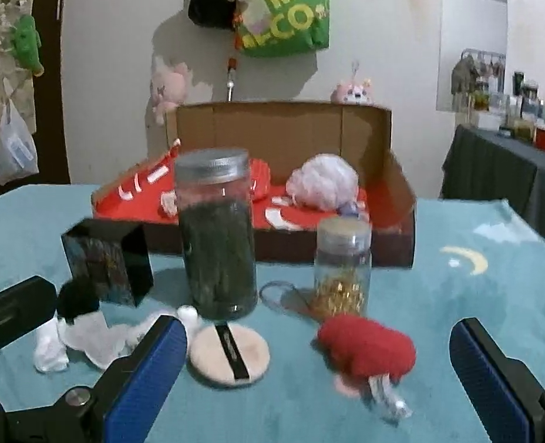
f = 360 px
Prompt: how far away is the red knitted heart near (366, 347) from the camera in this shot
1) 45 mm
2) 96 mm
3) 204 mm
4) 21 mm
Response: 3

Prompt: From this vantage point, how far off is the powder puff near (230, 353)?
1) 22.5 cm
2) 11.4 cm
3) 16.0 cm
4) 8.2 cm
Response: 1

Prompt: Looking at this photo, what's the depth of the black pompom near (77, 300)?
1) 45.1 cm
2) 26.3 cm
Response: 2

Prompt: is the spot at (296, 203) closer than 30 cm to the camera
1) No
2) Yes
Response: 1

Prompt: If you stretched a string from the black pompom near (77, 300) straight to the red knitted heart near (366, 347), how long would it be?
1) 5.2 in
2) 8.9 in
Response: 2

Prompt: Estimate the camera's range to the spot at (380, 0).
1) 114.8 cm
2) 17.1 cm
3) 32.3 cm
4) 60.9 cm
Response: 1

